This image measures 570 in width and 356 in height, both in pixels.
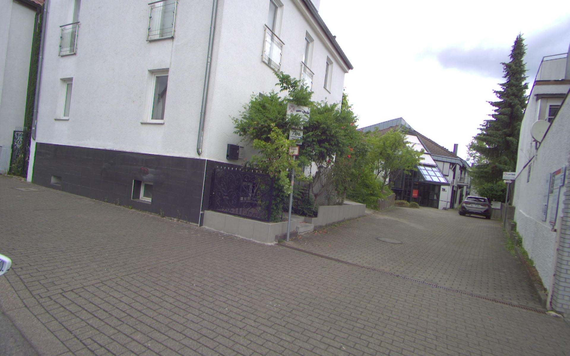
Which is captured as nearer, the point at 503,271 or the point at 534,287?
the point at 534,287

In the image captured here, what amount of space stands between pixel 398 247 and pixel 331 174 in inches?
110

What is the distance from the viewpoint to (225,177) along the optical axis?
745cm

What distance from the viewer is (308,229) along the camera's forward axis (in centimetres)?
785

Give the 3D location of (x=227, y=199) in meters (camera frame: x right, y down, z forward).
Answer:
(-1.38, 0.30, 6.89)

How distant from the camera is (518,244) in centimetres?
882

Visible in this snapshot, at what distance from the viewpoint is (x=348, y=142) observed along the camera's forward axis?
740cm

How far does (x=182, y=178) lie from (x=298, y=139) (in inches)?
122

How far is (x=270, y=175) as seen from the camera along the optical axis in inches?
262

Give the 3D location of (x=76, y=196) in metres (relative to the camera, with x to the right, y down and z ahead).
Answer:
(-6.73, 0.32, 9.37)

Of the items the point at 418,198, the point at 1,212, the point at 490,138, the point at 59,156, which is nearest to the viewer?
the point at 1,212

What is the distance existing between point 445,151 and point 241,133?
31885mm

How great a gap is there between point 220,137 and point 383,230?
20.9 feet

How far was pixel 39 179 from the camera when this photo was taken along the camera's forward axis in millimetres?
10590

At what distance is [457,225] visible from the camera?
47.3 ft

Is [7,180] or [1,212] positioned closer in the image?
[1,212]

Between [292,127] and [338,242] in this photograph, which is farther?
[338,242]

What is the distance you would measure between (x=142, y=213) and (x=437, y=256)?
7.64m

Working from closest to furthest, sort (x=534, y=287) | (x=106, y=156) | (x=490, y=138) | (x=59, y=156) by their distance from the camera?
(x=534, y=287) → (x=106, y=156) → (x=59, y=156) → (x=490, y=138)

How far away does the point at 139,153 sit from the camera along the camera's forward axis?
26.6 feet

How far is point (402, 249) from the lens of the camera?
7.45 metres

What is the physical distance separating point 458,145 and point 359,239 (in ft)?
122

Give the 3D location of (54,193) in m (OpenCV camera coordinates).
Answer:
(-7.52, 0.22, 9.52)
